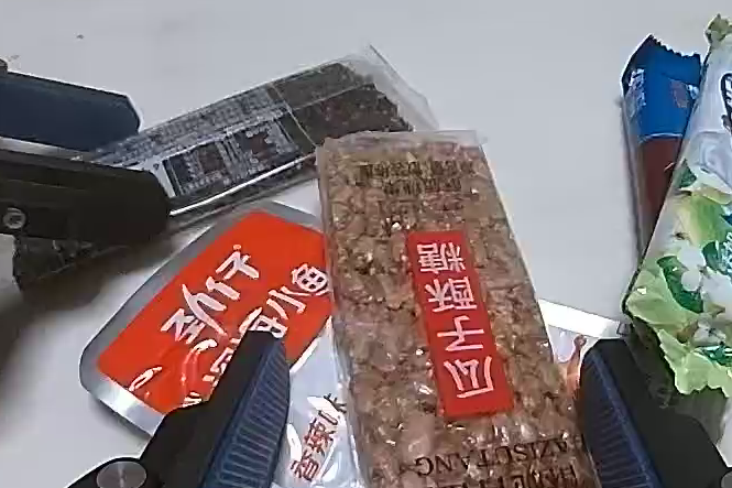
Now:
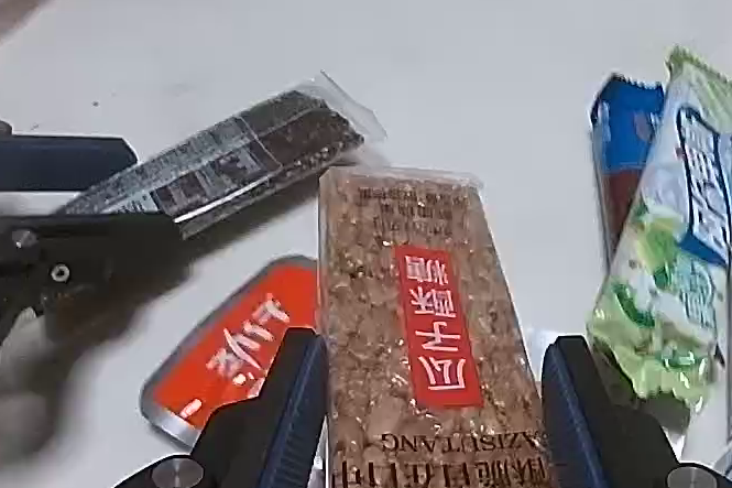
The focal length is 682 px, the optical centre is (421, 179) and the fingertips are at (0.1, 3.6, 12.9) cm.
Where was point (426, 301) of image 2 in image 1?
[444, 295]
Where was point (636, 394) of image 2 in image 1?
[677, 390]
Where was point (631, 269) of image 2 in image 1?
[678, 241]
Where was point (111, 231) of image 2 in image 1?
[86, 183]
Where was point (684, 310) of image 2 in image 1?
out of view
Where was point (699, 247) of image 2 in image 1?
out of view
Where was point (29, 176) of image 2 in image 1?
[18, 120]
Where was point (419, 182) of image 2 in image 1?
[422, 148]
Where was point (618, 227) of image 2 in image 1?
[655, 199]
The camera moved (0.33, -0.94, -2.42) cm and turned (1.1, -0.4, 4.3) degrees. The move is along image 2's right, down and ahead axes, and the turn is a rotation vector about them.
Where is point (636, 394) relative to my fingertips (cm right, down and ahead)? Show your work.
In image 1: (677, 390)
Lens distortion: large, but it mostly cancels out here
With the camera's turn undone = (677, 390) rotated by (-1.1, 0.4, -4.3) degrees = (700, 385)
Parallax in x = 700 - 636 = 64 px
Pixels from centre = 700 - 421 = 279 px
Depth = (focal length * move right - pixels from centre * move ahead) / parallax = (682 * 0.33 - 279 * (-2.42)) / 64 = (225.06 - (-675.18)) / 64 = 900.24 / 64 = 14.1 cm
Right of the camera ~ 4.8 cm
Down from the camera ~ 4.8 cm
From the fingertips = (right, down, depth) - fingertips = (4.8, 4.8, 14.1) - (0.1, 3.6, 12.9) = (4.7, 1.2, 1.2) cm
Between the fingers? maybe
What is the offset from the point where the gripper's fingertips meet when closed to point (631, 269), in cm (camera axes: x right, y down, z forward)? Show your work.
In image 1: (678, 241)
Lens distortion: small
With the camera's turn undone = (678, 241) rotated by (-1.1, 0.4, -4.3) degrees = (688, 235)
Parallax in x = 688 - 631 = 57 px
Pixels from centre = 688 - 421 = 267 px
Depth = (focal length * move right - pixels from centre * move ahead) / parallax = (682 * 0.33 - 267 * (-2.42)) / 57 = (225.06 - (-646.14)) / 57 = 871.2 / 57 = 15.3 cm
Right of the camera ~ 4.9 cm
Down from the camera ~ 2.1 cm
From the fingertips = (right, down, depth) - fingertips = (4.9, 2.1, 15.3) - (0.1, 3.6, 12.9) = (4.8, -1.5, 2.4) cm
Between the fingers? no
